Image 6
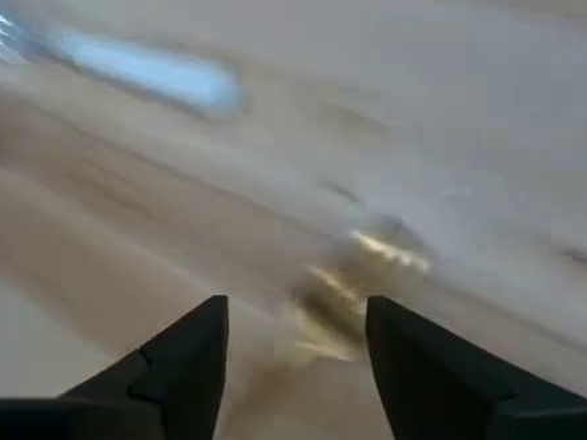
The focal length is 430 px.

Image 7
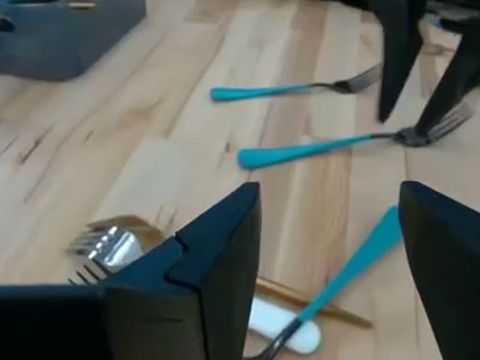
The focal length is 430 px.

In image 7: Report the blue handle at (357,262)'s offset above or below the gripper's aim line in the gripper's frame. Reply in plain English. Around 116 millimeters down, I think.
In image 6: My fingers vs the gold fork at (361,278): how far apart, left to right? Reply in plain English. About 25 millimeters right, I think.
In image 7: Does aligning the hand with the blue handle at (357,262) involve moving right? Yes.
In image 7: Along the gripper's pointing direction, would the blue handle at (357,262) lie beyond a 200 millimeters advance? No.
